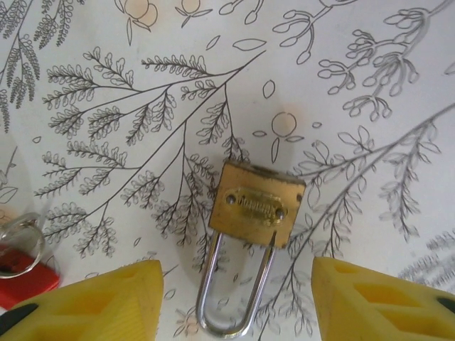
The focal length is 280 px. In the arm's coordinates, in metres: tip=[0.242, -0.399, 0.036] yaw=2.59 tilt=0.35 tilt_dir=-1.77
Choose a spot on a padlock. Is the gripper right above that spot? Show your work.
Padlock: pixel (257, 204)
Spot straight below the gripper: (240, 249)
Offset right in the image ≈ 0.007 m
Offset up in the image ≈ 0.022 m
Image right, in the arm's axes = (cos(yaw), sin(yaw)) = (cos(2.59), sin(2.59)) = (-0.852, 0.524)
Image up, in the arm's axes = (-sin(yaw), cos(yaw)) = (-0.524, -0.852)
Move = offset right × image right + offset up × image up = 0.007 × (-0.852, 0.524) + 0.022 × (-0.524, -0.852) = (-0.017, -0.015) m
Goal = tip + move = (0.242, -0.399) + (-0.017, -0.015) = (0.225, -0.414) m
Distance to move = √((-0.017)² + (-0.015)²) = 0.023 m
Lined up (within 0.02 m)? 0.023 ≥ 0.02, so no
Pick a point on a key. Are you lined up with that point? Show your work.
Key: pixel (25, 280)
Spot straight below the gripper: (240, 249)
Offset right in the image ≈ -0.090 m
Offset up in the image ≈ -0.013 m
Image right, in the arm's axes = (cos(yaw), sin(yaw)) = (cos(2.59), sin(2.59)) = (-0.852, 0.524)
Image up, in the arm's axes = (-sin(yaw), cos(yaw)) = (-0.524, -0.852)
Move = offset right × image right + offset up × image up = -0.090 × (-0.852, 0.524) + (-0.013) × (-0.524, -0.852) = (0.083, -0.036) m
Goal = tip + move = (0.242, -0.399) + (0.083, -0.036) = (0.325, -0.435) m
Distance to move = √(0.083² + (-0.036)²) = 0.090 m
Lined up (within 0.02 m)? 0.090 ≥ 0.02, so no
